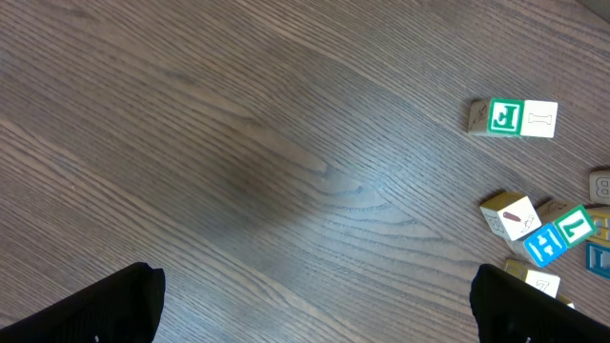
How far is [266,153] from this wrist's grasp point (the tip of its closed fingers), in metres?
0.209

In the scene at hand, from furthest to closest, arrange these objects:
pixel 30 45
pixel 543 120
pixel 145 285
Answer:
1. pixel 30 45
2. pixel 543 120
3. pixel 145 285

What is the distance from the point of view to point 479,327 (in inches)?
3.38

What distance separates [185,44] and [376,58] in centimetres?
18.0

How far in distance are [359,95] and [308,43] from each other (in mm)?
69

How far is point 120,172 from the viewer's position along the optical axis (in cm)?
29.2

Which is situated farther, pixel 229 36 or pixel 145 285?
pixel 229 36

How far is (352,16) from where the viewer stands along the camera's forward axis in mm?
289

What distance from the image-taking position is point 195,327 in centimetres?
30.3

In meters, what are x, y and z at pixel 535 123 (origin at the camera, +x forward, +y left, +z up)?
(0.263, -0.196, 0.042)

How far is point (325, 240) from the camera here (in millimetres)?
300

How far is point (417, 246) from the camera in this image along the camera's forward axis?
0.303 m

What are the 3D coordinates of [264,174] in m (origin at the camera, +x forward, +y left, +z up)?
(0.296, 0.040, -0.002)

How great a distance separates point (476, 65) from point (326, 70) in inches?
5.66

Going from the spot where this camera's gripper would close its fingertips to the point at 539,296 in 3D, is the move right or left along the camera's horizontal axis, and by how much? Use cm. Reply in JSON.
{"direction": "right", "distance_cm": 5.5}

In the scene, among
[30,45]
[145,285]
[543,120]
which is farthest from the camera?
[30,45]

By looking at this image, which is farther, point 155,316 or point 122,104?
point 122,104

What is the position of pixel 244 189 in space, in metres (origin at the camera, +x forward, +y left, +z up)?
(0.296, 0.059, -0.016)

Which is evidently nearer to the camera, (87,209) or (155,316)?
(155,316)

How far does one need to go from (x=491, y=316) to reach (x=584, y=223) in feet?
0.899

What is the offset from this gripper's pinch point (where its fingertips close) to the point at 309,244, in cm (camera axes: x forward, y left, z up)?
(20.5, -0.4, -3.6)

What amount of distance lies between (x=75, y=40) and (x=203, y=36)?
0.118m

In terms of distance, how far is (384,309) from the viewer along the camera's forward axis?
0.306 meters

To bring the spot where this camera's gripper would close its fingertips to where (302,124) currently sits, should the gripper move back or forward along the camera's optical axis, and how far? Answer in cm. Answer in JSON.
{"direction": "forward", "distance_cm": 19.8}

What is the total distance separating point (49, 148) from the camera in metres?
0.289

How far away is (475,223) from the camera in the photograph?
0.302m

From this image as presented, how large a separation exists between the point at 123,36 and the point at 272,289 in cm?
27.7
